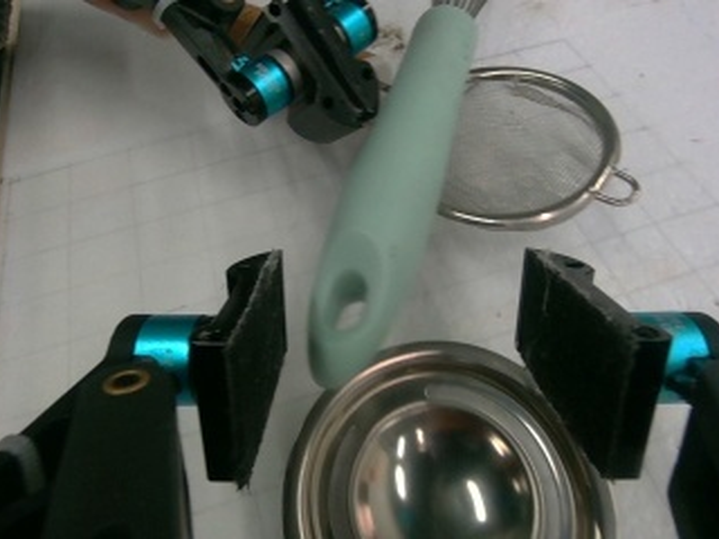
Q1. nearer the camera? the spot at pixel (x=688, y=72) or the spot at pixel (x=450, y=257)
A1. The spot at pixel (x=450, y=257).

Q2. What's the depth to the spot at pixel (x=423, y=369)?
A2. 12.7 cm.

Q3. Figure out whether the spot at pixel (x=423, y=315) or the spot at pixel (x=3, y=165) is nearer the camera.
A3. The spot at pixel (x=423, y=315).

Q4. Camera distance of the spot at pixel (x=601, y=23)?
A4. 21.9 cm.

